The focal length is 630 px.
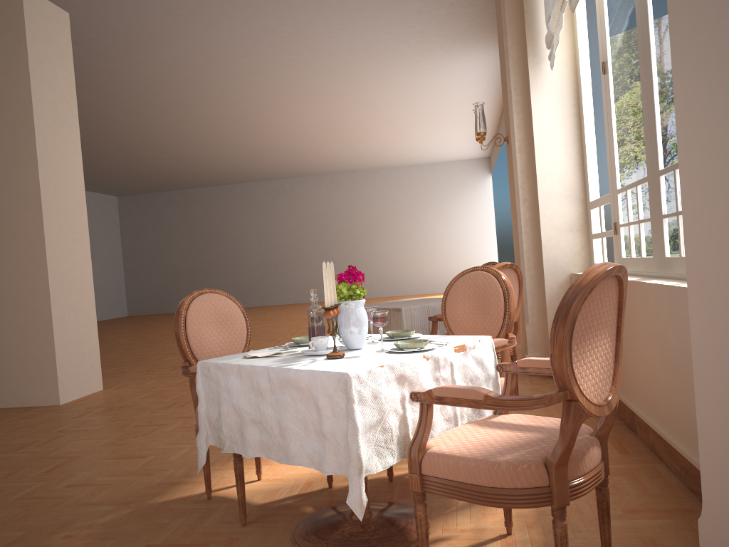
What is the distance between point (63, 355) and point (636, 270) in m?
4.68

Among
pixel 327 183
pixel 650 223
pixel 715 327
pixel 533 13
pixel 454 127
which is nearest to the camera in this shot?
pixel 715 327

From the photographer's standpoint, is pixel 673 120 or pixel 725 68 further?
pixel 673 120

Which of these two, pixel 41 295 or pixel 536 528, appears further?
pixel 41 295

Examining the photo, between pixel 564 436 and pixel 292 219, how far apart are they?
61.9 ft

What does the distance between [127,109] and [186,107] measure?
978mm

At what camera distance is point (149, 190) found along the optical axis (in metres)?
20.3

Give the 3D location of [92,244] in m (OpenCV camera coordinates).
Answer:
(-8.37, -1.12, 19.40)

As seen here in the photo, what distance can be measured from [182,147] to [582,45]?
11267 mm

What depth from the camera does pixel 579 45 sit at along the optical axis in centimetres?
463

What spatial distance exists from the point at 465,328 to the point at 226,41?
648 centimetres

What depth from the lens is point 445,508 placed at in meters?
2.48

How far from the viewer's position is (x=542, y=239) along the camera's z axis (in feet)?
15.9

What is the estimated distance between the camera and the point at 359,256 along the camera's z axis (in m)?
19.8

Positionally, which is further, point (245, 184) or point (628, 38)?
point (245, 184)

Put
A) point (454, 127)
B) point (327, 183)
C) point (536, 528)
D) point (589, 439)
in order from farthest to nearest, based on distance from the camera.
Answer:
1. point (327, 183)
2. point (454, 127)
3. point (536, 528)
4. point (589, 439)

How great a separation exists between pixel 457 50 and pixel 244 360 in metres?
8.01

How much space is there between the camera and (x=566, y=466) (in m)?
1.64

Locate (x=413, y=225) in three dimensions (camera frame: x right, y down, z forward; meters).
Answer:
(1.53, -1.72, 19.54)

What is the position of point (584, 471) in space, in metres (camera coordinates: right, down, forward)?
(0.60, 0.52, 1.71)

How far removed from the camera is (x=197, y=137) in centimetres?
1339

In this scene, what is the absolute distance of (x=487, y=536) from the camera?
2199mm

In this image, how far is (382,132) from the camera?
14.4 meters
